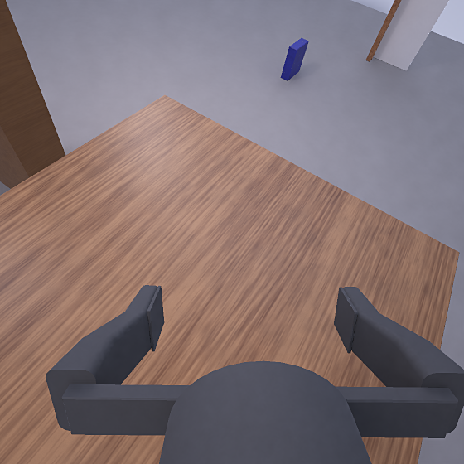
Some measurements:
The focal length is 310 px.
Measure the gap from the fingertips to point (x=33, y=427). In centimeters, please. 40.8 cm
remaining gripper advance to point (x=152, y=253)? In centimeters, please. 36.7 cm
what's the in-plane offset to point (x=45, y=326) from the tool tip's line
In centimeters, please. 29.3 cm to the left, 20.3 cm down
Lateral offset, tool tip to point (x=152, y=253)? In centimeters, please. 15.7 cm to the left
